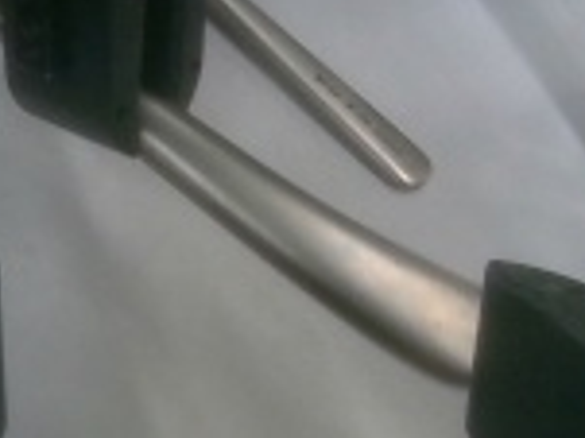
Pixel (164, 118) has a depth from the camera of 148 millimetres.
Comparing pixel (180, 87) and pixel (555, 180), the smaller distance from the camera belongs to pixel (180, 87).
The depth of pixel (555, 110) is 246 millimetres.
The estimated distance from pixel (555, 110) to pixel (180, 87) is 131 millimetres.
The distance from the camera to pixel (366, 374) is 186 millimetres.
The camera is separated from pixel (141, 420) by 165 millimetres.
